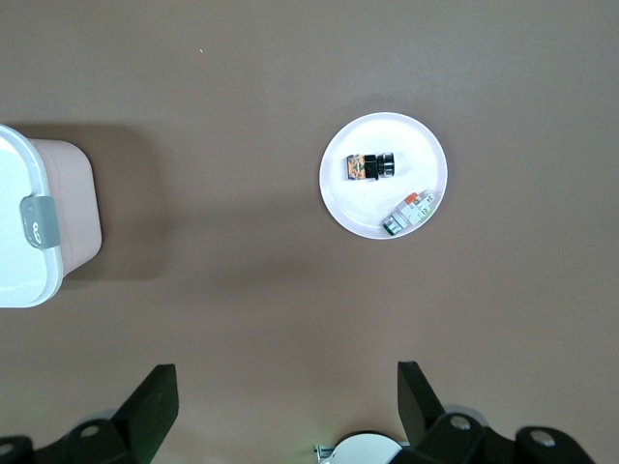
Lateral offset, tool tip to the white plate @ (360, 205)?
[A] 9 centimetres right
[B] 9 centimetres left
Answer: [A]
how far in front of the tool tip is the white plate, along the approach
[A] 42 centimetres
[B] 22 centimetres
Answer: [A]
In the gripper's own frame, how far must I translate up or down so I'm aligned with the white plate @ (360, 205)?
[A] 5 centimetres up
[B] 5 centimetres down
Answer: [A]
